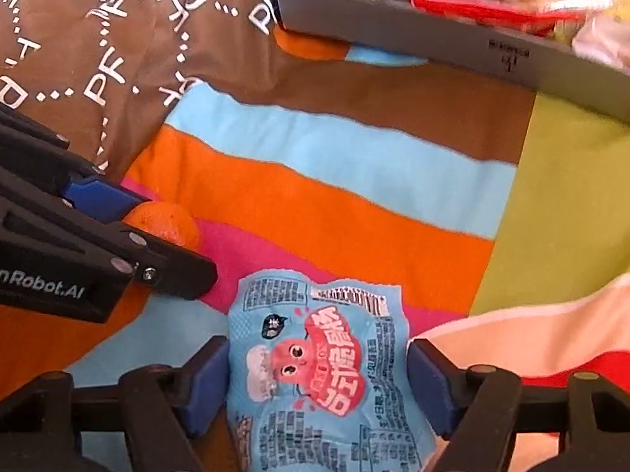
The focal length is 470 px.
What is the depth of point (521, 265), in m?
0.200
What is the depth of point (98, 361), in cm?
16.1
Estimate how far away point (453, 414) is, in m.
0.092
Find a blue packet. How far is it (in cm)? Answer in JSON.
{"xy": [320, 397], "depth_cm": 11.6}
